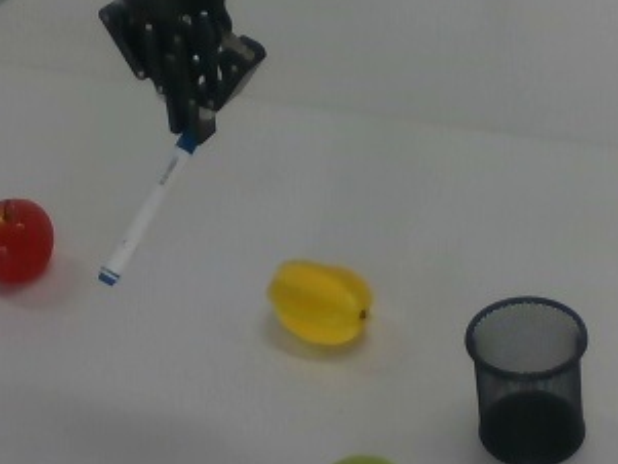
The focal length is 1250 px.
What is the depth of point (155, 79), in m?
0.904
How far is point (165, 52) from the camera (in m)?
0.880
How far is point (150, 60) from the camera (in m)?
0.885
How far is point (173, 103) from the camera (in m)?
0.914
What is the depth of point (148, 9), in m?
0.820
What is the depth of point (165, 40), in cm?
87.1
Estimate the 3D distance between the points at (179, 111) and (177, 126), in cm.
1.2
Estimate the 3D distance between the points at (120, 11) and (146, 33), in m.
0.041
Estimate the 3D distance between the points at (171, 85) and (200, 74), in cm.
3.6
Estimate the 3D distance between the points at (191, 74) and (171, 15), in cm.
6.2
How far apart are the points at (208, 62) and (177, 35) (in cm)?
4.4
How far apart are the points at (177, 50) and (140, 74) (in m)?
0.062
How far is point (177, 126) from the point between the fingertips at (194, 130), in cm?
1.3
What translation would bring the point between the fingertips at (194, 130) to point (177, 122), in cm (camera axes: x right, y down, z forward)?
-1.1, -0.6, -0.8
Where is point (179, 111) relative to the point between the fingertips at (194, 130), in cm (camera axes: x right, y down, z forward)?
-1.0, -1.3, -1.0
